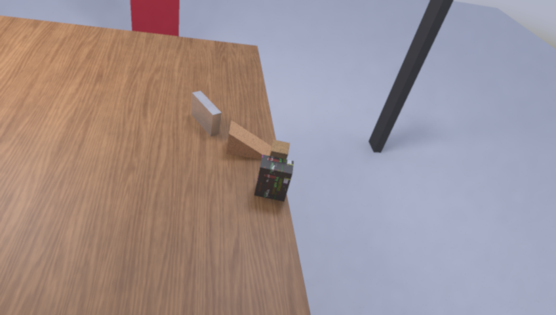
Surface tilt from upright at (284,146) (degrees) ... 72
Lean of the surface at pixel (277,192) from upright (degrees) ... 0
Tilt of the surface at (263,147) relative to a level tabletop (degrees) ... 29
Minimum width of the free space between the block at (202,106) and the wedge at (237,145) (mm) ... 41
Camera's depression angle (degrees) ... 40
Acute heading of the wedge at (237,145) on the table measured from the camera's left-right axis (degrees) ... 1
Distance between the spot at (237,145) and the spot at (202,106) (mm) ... 177
